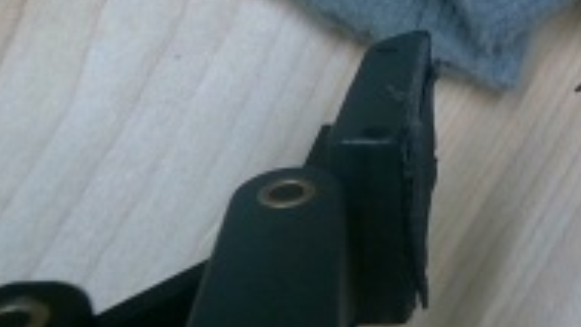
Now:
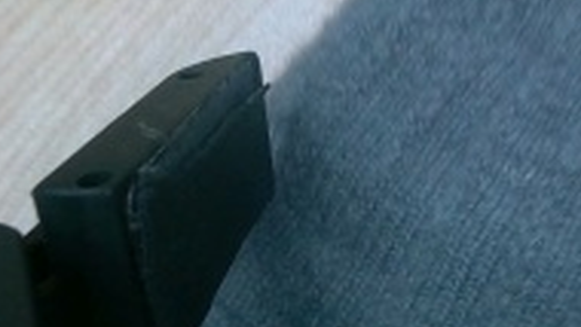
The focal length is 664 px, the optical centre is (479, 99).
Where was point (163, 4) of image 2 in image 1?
out of view
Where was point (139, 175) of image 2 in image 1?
on the gripper
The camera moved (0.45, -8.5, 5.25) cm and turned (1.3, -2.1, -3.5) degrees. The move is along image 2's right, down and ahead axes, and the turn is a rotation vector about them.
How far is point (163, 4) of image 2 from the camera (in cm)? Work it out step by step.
Same point in image 1: out of view, so can't triangulate
Estimated depth ≈ 13.0 cm
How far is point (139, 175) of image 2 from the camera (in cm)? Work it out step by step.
Same point in image 1: it moves with the camera, so can't triangulate
Estimated depth ≈ 6.6 cm
